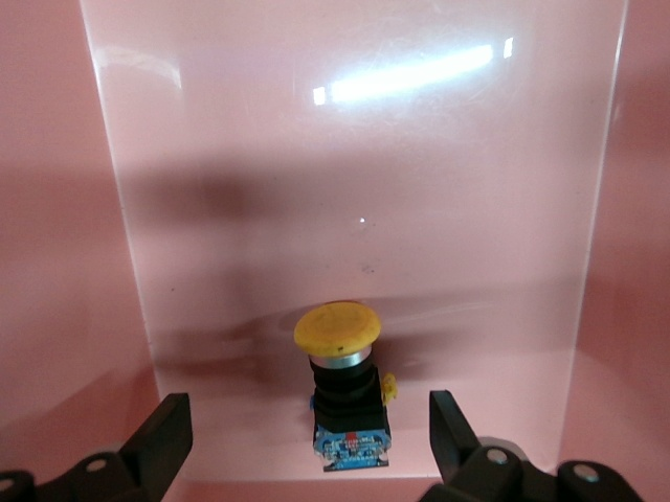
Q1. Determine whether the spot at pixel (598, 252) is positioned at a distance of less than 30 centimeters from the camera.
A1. Yes

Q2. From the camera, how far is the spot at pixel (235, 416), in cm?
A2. 22.0 centimeters

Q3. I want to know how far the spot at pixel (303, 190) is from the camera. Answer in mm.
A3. 181 millimeters

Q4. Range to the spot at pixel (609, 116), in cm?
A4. 16.7 centimeters

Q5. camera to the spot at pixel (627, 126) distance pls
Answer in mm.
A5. 159 millimeters

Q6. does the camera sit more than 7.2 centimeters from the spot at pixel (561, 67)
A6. Yes

